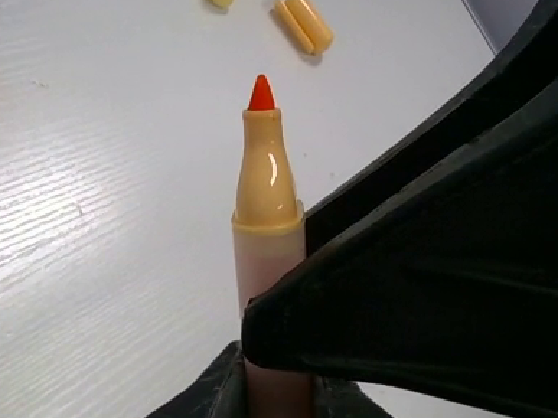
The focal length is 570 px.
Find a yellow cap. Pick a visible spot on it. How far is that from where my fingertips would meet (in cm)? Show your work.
Where the fingertips would meet: pixel (283, 356), depth ≈ 14.9 cm
Yellow cap: pixel (296, 12), depth ≈ 37.8 cm
Ahead = object depth - fingertip depth = 37.8 - 14.9 = 22.9 cm
Right of the fingertips ≈ 0.0 cm
Down from the fingertips ≈ -20.7 cm
Straight-line distance = √(ahead² + right² + down²) = √(22.9² + 0.0² + (-20.7)²) = 30.9 cm
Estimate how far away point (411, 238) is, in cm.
9.9
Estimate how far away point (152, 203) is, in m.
0.290
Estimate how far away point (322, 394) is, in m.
0.107
